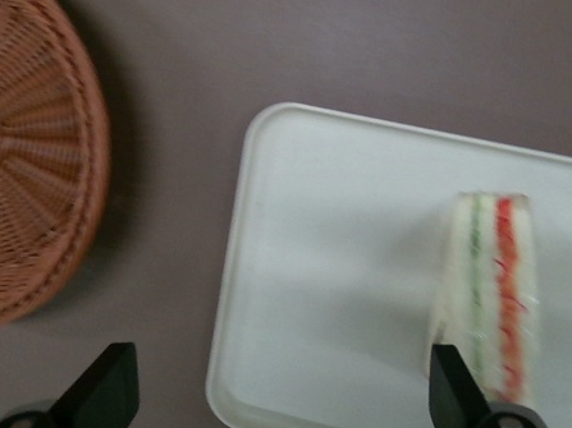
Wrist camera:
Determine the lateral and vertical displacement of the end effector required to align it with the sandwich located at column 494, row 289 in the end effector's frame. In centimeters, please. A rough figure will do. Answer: 12 centimeters right, 3 centimeters down
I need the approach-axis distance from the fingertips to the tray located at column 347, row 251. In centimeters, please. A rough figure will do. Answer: 21 centimeters
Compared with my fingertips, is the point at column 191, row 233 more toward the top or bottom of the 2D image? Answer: top
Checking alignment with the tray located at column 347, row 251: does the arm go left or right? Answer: right
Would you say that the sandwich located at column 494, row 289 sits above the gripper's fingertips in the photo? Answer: yes
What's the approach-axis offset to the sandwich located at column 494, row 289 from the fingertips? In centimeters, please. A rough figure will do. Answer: 13 centimeters
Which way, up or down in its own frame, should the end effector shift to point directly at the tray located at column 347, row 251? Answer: down
